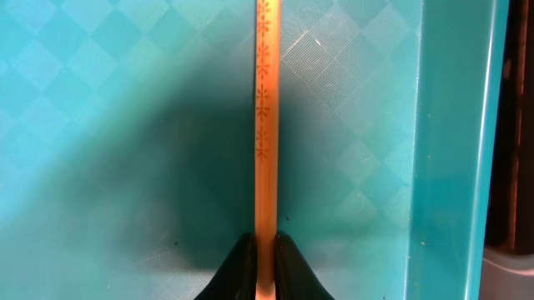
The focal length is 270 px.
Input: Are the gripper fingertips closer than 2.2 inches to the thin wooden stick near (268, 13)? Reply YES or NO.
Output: NO
